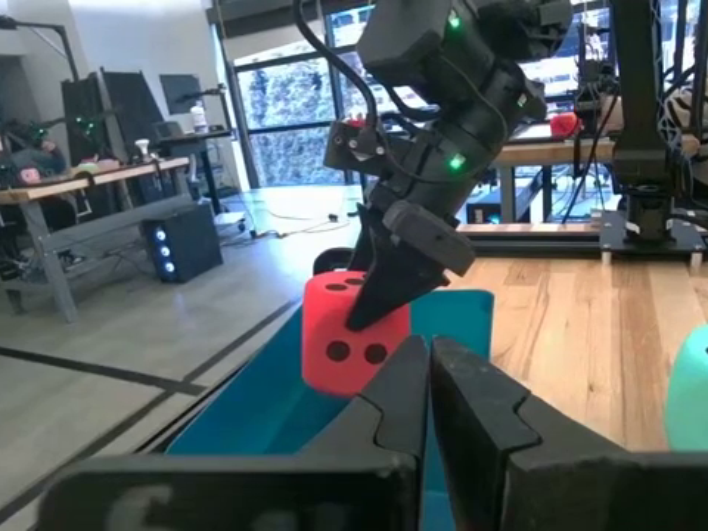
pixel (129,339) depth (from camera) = 275.9 centimeters
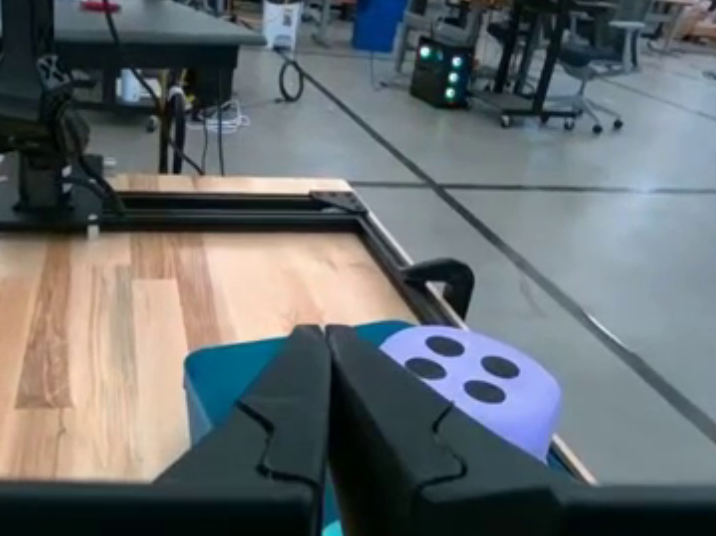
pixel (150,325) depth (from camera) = 55.5 centimeters
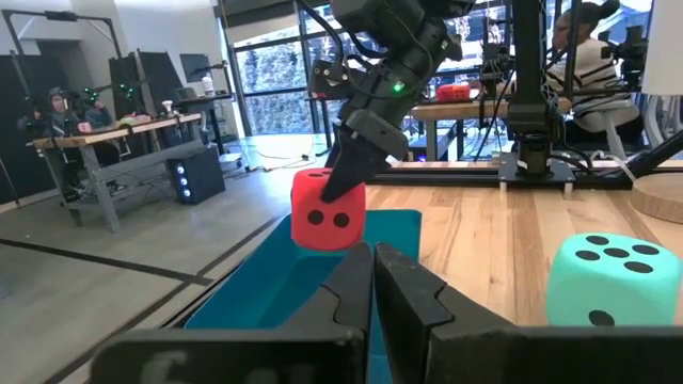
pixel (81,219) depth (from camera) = 349.7 centimeters
